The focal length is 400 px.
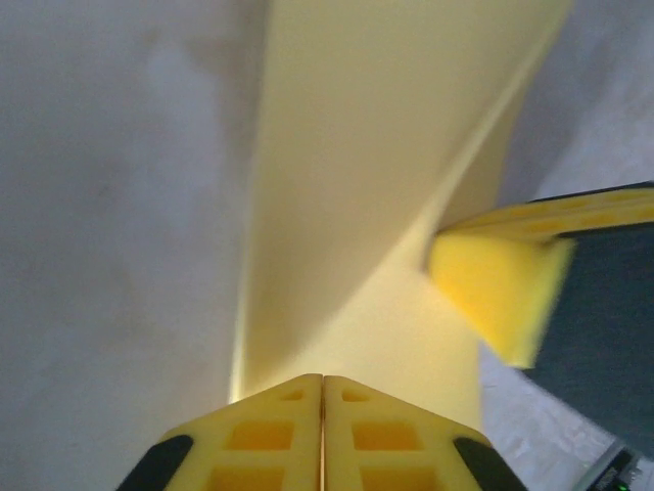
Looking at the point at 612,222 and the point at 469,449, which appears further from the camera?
the point at 612,222

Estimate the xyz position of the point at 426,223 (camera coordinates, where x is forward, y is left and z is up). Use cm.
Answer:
(11.4, -3.0, 0.7)

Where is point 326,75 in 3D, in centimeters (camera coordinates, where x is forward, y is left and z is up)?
(8.4, -0.1, 3.6)

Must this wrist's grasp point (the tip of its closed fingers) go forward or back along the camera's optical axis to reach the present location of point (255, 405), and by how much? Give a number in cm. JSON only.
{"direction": "back", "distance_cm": 1.9}

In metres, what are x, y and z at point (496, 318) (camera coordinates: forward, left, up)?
(0.100, -0.044, -0.017)

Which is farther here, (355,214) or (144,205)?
(355,214)

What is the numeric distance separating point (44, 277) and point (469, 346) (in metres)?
0.135

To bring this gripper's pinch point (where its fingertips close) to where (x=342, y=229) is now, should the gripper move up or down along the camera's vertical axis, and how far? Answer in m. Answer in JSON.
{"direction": "up", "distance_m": 0.039}

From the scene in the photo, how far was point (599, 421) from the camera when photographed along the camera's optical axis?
0.301 feet

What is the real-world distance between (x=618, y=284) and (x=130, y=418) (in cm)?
10.3

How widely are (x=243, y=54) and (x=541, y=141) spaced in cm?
11.9

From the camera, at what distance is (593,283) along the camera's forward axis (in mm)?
85

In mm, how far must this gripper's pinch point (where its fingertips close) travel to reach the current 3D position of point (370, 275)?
31

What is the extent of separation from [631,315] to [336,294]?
0.063 meters

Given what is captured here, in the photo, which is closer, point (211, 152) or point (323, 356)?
point (211, 152)

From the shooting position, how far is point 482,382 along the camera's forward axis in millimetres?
169

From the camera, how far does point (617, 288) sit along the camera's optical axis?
0.083 meters

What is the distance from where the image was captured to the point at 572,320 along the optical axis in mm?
88

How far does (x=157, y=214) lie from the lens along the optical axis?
0.071 metres

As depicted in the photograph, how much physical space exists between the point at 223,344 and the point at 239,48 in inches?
2.31

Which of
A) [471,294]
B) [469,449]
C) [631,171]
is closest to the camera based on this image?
[469,449]

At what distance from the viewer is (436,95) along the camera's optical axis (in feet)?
0.346

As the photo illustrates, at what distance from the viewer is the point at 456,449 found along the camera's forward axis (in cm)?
6.0

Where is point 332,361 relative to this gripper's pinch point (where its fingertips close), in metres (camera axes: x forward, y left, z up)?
(0.009, -0.002, 0.006)

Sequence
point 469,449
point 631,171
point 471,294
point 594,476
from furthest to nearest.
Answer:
point 594,476 > point 631,171 > point 471,294 > point 469,449

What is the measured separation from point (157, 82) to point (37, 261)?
3.4 cm

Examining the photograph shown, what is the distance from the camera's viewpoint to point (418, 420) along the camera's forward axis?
69mm
